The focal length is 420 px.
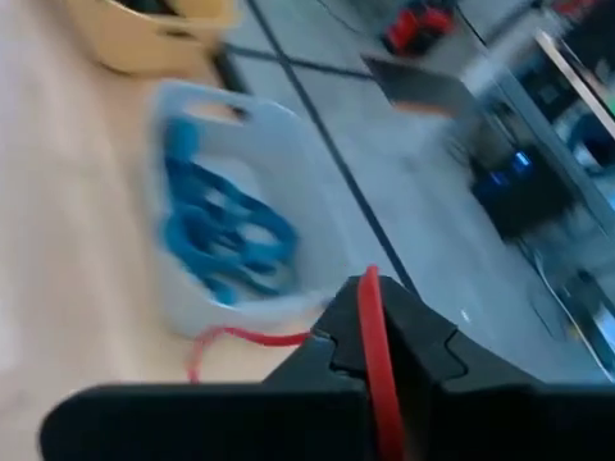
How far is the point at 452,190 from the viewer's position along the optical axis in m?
2.542

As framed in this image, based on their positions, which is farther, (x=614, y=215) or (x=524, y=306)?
(x=614, y=215)

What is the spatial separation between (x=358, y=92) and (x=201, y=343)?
2.368m

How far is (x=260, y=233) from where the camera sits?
1.331 ft

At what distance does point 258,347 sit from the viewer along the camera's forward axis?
349 millimetres

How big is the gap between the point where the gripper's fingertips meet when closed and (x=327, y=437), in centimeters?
7.4

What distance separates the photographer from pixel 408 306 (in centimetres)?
8.5

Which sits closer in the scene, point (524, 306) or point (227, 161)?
point (227, 161)

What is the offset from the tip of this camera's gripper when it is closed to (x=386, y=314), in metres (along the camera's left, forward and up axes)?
(-0.001, -0.026, 0.002)

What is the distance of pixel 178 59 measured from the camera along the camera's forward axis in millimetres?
436

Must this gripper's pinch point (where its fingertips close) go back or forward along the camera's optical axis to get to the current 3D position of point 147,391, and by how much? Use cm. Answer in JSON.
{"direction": "back", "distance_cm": 7.2}

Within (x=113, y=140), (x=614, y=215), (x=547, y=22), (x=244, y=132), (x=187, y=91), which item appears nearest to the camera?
(x=187, y=91)

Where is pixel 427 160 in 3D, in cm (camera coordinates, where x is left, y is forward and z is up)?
(-74.1, 254.9, 43.2)

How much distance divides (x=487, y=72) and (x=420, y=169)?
6.680ft

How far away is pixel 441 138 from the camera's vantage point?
2822 millimetres

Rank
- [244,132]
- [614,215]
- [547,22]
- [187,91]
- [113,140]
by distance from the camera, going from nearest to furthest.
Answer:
[187,91] < [113,140] < [244,132] < [614,215] < [547,22]

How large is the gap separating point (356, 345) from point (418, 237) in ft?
6.832

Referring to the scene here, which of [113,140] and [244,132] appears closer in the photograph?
[113,140]

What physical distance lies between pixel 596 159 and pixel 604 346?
46.44 inches

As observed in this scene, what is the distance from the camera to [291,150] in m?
0.407

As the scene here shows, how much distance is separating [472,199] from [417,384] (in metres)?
2.776

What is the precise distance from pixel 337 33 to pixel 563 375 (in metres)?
2.455

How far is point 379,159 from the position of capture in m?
2.242

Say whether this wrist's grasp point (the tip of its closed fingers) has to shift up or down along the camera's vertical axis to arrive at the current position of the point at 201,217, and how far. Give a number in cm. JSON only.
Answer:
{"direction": "up", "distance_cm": 2.9}

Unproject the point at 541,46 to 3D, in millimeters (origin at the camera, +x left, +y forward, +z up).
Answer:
(-1451, 2510, 1142)

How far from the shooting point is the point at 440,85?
3.315m

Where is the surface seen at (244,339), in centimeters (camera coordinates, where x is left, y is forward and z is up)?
(5.2, 34.5, -9.0)
